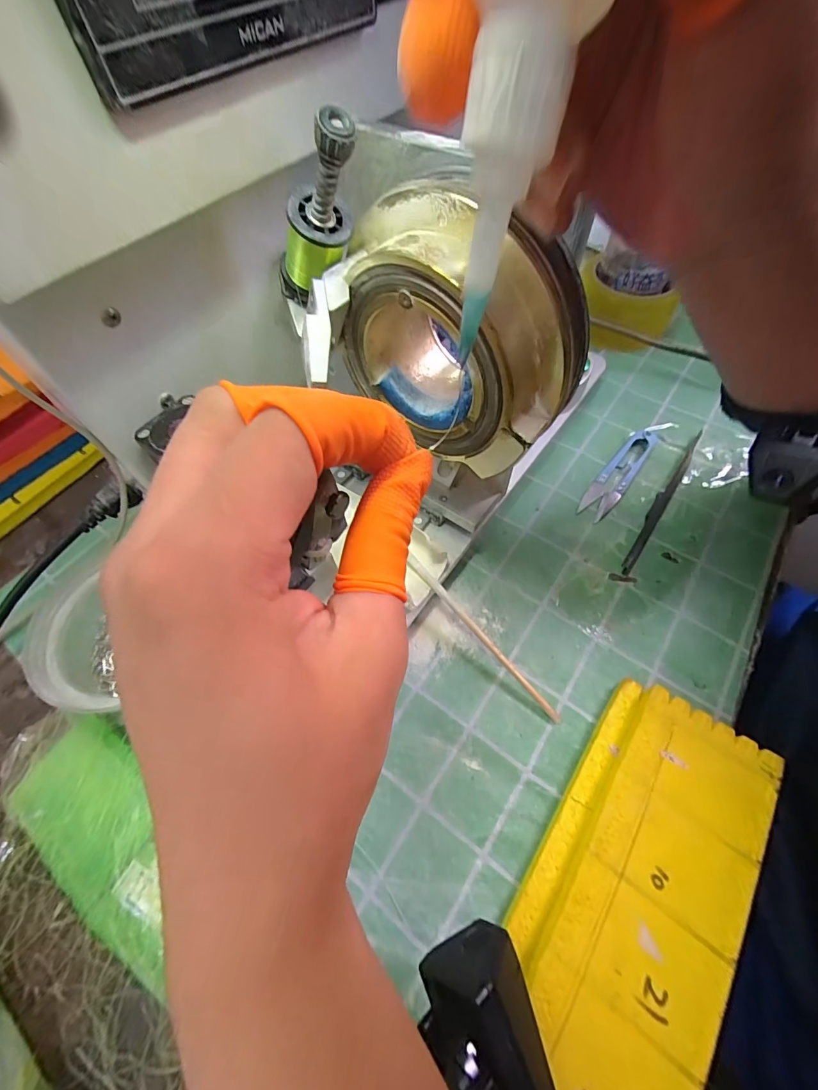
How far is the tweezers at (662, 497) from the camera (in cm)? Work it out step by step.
Edge pixels: (701, 432), (621, 581)
Actual size across the view ≈ 13.2 cm
Size in pixels = √((701 - 621)² + (581 - 432)²) = 169 px
Focal length ≈ 420 px
Depth = focal length · actual size / size in pixels = 420 · 13.2 / 169 = 32.8 cm
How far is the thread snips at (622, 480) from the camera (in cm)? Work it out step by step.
Edge pixels: (658, 431), (594, 521)
Actual size across the view ≈ 9.0 cm
Size in pixels = √((658 - 594)² + (521 - 431)²) = 110 px
Depth = focal length · actual size / size in pixels = 420 · 9.0 / 110 = 34.4 cm
